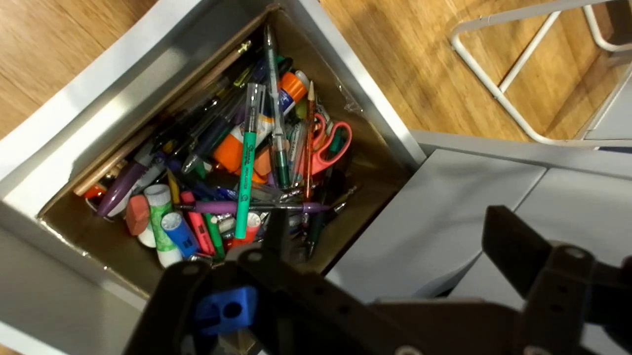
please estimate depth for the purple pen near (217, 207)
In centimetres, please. 30
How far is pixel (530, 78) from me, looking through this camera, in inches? 40
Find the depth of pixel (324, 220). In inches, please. 14
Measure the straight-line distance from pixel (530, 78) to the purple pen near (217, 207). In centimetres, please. 102
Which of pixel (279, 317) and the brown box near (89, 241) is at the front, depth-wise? pixel (279, 317)
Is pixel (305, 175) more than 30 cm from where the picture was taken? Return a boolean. true
